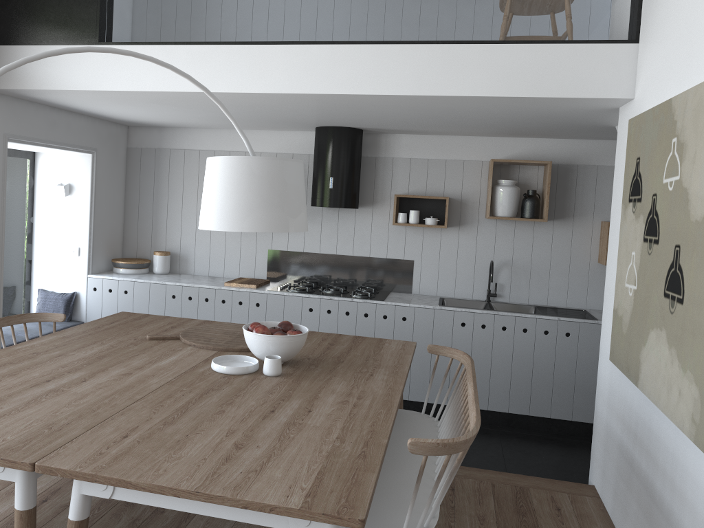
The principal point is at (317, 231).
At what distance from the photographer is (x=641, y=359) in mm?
2598

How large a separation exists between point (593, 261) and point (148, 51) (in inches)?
151

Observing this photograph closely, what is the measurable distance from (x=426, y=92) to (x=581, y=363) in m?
2.50

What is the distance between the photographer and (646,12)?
308cm

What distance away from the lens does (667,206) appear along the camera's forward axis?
7.88 ft

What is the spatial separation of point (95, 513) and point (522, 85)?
120 inches

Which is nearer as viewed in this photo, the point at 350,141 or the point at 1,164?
the point at 1,164

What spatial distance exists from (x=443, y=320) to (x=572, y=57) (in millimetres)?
2254

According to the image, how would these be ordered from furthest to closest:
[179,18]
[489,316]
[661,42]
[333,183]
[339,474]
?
[333,183], [489,316], [179,18], [661,42], [339,474]

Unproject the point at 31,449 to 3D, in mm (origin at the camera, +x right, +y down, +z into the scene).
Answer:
(-836, 642, 1786)

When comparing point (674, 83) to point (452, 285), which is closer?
point (674, 83)

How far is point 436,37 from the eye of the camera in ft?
11.4

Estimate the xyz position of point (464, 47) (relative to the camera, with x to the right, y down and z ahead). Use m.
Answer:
(0.81, -1.02, 3.37)

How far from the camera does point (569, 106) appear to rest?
351 centimetres

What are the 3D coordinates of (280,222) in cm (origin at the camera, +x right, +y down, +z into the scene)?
(-14, -3, 234)

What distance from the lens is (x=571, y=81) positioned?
3.25m

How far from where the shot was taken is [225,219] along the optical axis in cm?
232

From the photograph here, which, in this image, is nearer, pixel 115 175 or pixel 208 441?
pixel 208 441

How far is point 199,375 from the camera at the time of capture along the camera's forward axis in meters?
2.61

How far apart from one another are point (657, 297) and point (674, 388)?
0.39 m

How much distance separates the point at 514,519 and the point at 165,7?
3.54 meters

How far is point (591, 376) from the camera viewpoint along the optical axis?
178 inches

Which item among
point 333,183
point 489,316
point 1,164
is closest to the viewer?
point 1,164
